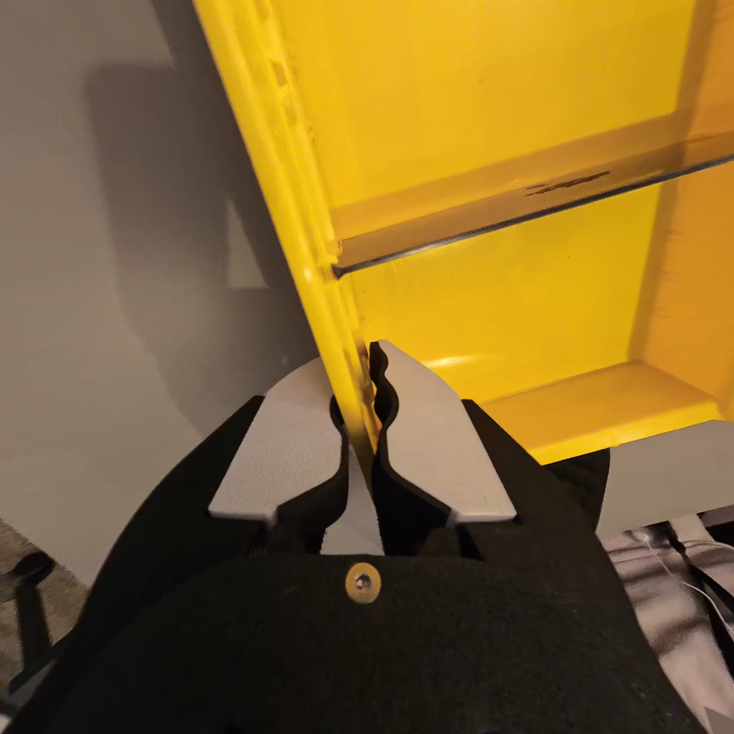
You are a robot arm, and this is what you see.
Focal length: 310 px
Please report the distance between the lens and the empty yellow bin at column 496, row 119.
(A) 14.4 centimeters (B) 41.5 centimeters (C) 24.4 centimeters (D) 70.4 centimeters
A
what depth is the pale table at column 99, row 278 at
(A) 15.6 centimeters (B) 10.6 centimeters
A
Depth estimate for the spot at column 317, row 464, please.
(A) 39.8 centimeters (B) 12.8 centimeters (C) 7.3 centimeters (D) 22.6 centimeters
C
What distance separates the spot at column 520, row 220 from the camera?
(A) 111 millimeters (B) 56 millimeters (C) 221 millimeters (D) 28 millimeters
A
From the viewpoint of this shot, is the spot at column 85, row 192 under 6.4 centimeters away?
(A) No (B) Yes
A
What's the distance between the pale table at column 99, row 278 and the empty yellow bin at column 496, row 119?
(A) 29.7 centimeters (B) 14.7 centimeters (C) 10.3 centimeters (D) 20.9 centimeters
D
